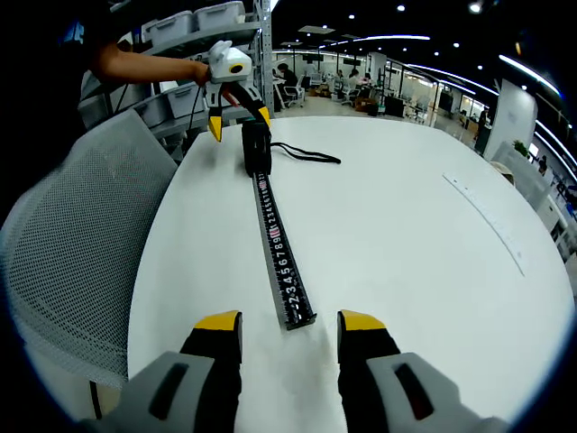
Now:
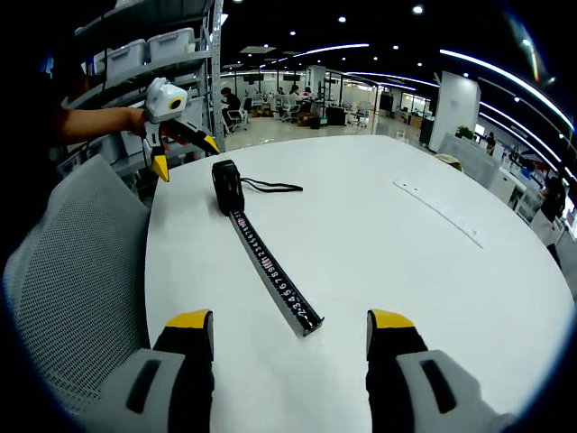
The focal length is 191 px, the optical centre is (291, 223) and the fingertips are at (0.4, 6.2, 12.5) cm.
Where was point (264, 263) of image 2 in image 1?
[271, 232]
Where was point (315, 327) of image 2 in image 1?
[303, 322]
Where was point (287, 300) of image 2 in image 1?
[281, 280]
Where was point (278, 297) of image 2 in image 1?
[273, 274]
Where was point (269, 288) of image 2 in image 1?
[268, 261]
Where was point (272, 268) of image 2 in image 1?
[278, 238]
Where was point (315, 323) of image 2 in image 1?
[305, 318]
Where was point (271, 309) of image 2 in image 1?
[264, 287]
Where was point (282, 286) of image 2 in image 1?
[282, 262]
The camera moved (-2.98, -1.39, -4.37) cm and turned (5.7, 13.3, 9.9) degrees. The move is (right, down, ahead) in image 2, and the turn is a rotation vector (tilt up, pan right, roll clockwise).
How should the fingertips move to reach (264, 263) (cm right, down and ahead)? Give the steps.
In image 1: (271, 232)
Lens distortion: small
Without the rotation = (271, 232) rotated by (-5.7, -13.3, -9.9) degrees = (228, 260)
Parallax in x = 228 − 264 = -36 px
Pixels from centre = 228 − 291 = -63 px
Depth = (focal length × move right − pixels from centre × move ahead) / parallax = (191 × (-2.98) − (-63) × (-4.37)) / (-36) = (-569.18 − 275.31) / (-36) = -844.49 / (-36) = 23.5 cm
Right of the camera = (x − centre x) × depth / focal length = (264 − 291) × 23.5 / 191 = -3.3 cm
Down from the camera = (y − centre y) × depth / focal length = (263 − 223) × 23.5 / 191 = 4.9 cm
From the fingertips = (right, down, depth) − fingertips = (-3.3, 4.9, 23.5) − (0.4, 6.2, 12.5) = (-3.7, -1.3, 11.0) cm
Would the fingertips close on that exact spot? no
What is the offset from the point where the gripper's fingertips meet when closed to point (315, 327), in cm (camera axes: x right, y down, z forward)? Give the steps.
In image 1: (303, 322)
Lens distortion: large, but it mostly cancels out here
Without the rotation = (303, 322) rotated by (-5.7, -13.3, -9.9) degrees = (278, 348)
Parallax in x = 278 − 315 = -37 px
Pixels from centre = 278 − 291 = -13 px
Depth = (focal length × move right − pixels from centre × move ahead) / parallax = (191 × (-2.98) − (-13) × (-4.37)) / (-37) = (-569.18 − 56.81) / (-37) = -625.99 / (-37) = 16.9 cm
Right of the camera ≈ 2.3 cm
Down from the camera ≈ 10.2 cm
From the fingertips = (right, down, depth) − fingertips = (2.3, 10.2, 16.9) − (0.4, 6.2, 12.5) = (1.9, 4.0, 4.4) cm
Would the fingertips close on that exact spot? no
